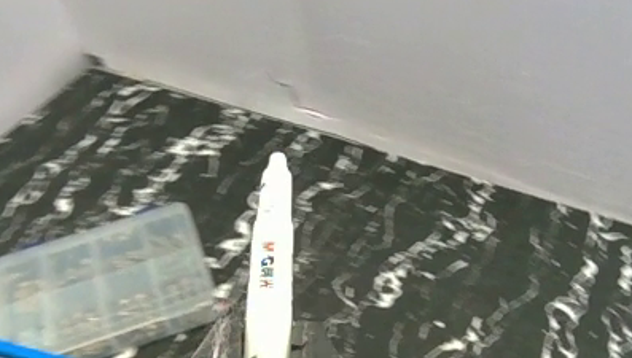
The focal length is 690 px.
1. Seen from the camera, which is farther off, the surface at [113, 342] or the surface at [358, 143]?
the surface at [358, 143]
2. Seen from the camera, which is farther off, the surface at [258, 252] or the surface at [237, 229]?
the surface at [237, 229]
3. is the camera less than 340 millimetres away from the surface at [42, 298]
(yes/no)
no
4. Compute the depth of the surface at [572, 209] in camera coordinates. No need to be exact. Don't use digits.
seven hundred three millimetres
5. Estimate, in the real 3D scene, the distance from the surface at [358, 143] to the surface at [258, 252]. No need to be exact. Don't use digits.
six hundred sixty-three millimetres
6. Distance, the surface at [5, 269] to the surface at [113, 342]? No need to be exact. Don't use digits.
one hundred forty-nine millimetres
